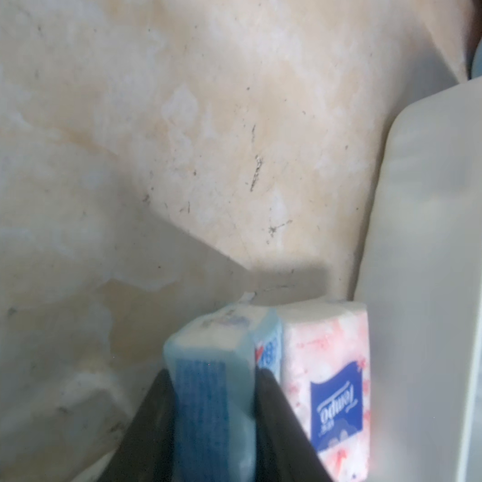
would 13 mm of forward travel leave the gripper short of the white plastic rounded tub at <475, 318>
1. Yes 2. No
1
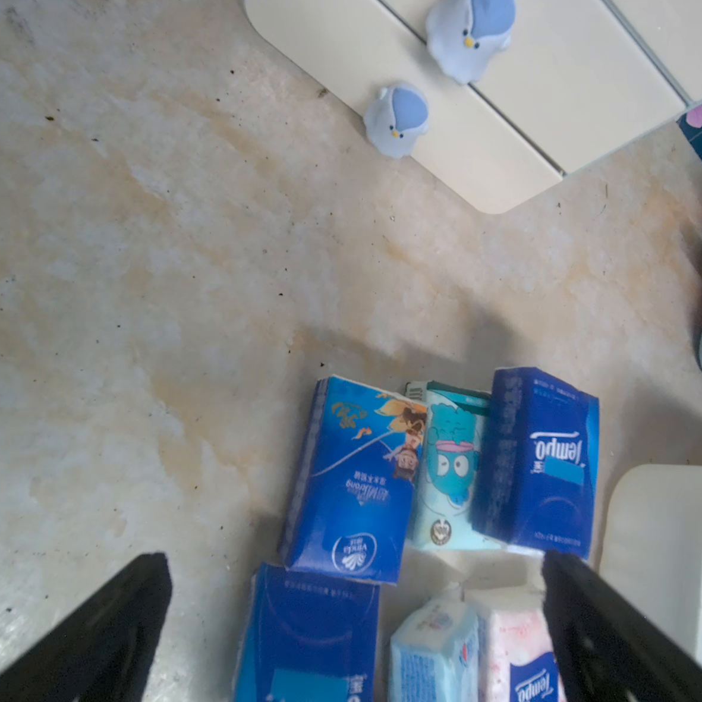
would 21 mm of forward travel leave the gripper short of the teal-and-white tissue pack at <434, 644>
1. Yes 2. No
1
